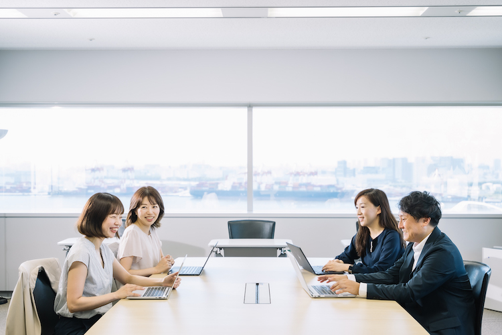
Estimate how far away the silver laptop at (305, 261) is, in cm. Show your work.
Edge pixels: (286, 243), (342, 274)
True span ≈ 43.2 cm
Apparent span = sqrt((342 - 286)^2 + (274 - 243)^2) = 64 px
Focal length ≈ 390 px
Depth = focal length * true span / apparent span = 390 * 43.2 / 64 = 263.2 cm
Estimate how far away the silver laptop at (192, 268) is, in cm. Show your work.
Edge pixels: (168, 273), (213, 250)
True span ≈ 36.1 cm
Apparent span = sqrt((213 - 168)^2 + (273 - 250)^2) = 51 px
Depth = focal length * true span / apparent span = 390 * 36.1 / 51 = 276.1 cm
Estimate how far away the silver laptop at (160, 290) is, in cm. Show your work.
Edge pixels: (127, 298), (186, 256)
True span ≈ 41.6 cm
Apparent span = sqrt((186 - 127)^2 + (298 - 256)^2) = 72 px
Depth = focal length * true span / apparent span = 390 * 41.6 / 72 = 225.3 cm
